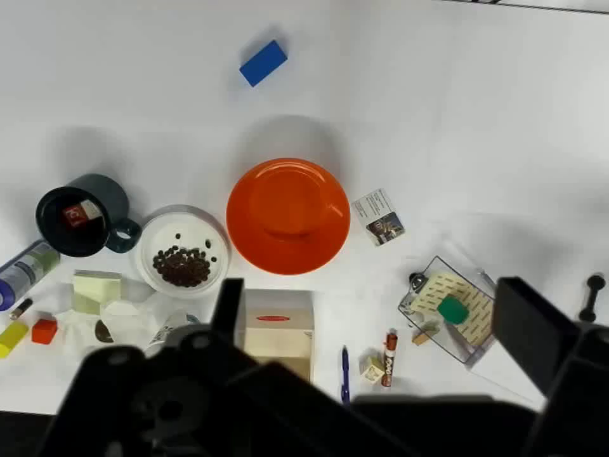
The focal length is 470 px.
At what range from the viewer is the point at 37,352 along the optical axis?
0.80m

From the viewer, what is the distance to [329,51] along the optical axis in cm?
61.2

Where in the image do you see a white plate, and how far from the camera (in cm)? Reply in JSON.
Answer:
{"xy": [162, 234], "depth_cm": 72.2}

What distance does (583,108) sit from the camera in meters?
0.64

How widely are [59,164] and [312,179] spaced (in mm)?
373

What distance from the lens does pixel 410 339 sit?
79.9cm

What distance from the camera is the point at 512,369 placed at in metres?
0.65

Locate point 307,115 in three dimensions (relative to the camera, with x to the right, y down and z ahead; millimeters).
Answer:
(3, -156, 645)

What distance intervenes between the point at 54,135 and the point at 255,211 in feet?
1.01

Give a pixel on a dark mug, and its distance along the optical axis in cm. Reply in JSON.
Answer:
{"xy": [110, 198], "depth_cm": 64.3}

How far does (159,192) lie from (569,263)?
631 millimetres

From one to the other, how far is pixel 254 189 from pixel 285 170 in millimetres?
55

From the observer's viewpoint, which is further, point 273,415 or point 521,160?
point 521,160

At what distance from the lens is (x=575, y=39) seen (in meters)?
0.61

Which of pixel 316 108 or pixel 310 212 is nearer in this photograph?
pixel 316 108

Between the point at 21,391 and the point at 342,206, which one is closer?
the point at 342,206

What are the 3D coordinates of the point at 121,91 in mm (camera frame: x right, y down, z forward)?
(-252, -189, 630)

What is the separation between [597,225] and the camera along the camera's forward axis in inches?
27.81

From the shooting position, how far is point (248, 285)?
2.508 feet

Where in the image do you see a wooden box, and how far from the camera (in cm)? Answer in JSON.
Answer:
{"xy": [283, 322], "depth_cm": 73.3}

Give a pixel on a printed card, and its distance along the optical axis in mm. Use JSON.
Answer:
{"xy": [379, 217], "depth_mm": 703}

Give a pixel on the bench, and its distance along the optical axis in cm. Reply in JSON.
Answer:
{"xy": [146, 82], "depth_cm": 62.5}

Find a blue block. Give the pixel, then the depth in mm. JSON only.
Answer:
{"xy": [263, 63], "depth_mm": 590}
